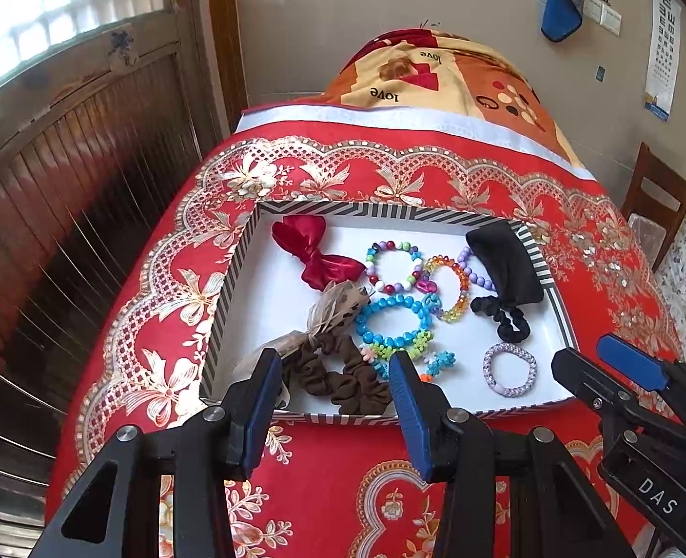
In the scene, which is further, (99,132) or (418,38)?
(418,38)

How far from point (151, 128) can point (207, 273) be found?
0.38m

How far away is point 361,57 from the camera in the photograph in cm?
56.7

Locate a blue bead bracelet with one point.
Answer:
(391, 322)

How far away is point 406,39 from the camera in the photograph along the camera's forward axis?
0.54 m

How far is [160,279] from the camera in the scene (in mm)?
300

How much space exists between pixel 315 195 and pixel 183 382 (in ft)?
0.94

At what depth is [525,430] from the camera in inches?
8.13

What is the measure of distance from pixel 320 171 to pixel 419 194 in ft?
0.47

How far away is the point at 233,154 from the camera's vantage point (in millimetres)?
436

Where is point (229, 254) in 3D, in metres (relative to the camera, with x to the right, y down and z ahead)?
(-0.129, -0.028, 0.326)

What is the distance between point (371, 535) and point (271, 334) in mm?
191

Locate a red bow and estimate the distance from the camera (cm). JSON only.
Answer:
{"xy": [311, 254], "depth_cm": 29.6}

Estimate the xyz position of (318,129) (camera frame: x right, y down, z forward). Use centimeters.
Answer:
(-3.7, -23.8, 43.8)

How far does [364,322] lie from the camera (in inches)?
10.53

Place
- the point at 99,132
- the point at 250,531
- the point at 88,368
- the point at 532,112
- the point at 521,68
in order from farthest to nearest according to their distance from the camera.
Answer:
the point at 521,68 > the point at 532,112 > the point at 99,132 > the point at 88,368 > the point at 250,531

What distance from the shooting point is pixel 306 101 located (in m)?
0.46

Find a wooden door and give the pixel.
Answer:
(69,188)

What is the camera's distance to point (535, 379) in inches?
9.25

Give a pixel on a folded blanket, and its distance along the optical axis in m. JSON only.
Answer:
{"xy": [435, 80], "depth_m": 0.472}

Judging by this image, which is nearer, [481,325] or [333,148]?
[481,325]

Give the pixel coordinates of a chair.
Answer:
(659, 197)

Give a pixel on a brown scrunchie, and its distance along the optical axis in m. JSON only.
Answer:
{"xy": [338, 381], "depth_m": 0.220}
